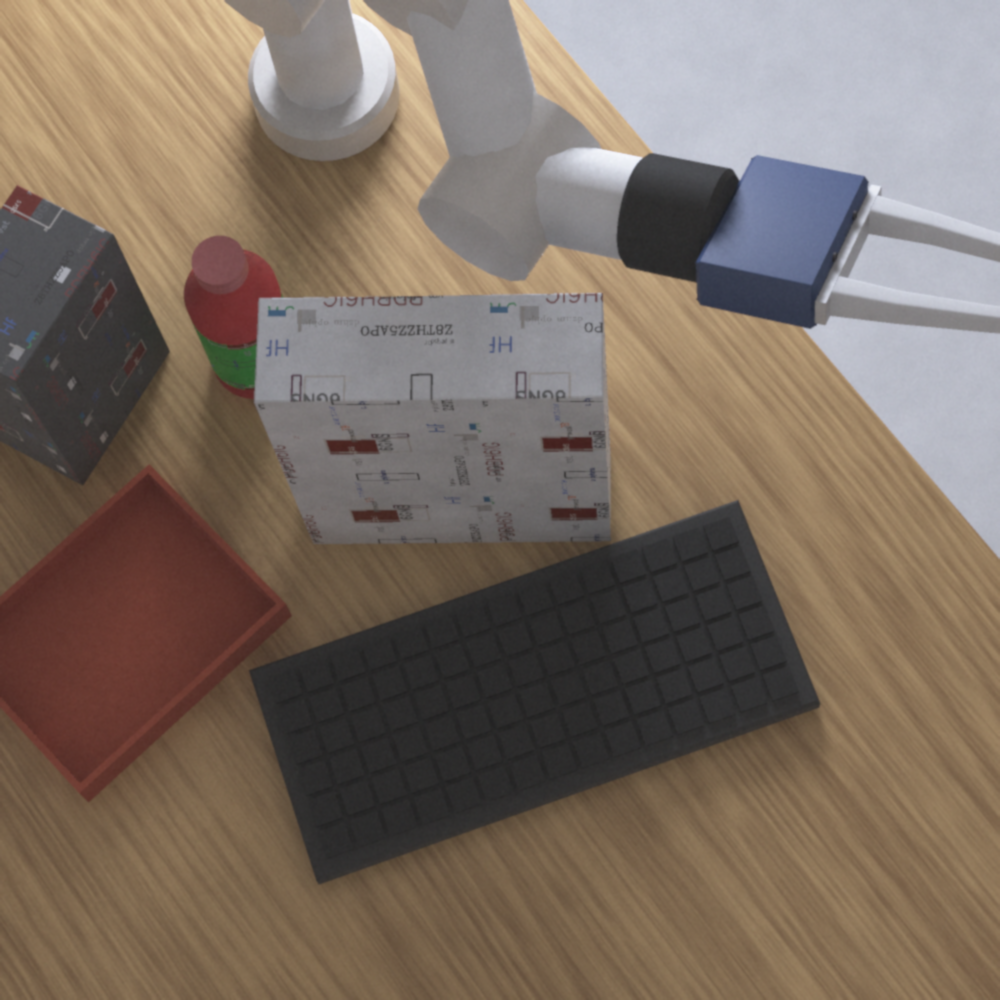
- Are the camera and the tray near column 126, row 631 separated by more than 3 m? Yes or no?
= no
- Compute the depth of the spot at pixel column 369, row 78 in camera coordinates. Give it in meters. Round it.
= 1.5
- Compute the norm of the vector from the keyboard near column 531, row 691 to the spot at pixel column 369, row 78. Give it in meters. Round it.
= 0.4
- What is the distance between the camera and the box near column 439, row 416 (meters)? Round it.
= 1.3
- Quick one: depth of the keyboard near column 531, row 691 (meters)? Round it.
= 1.4
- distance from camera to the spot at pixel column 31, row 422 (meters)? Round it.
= 1.4
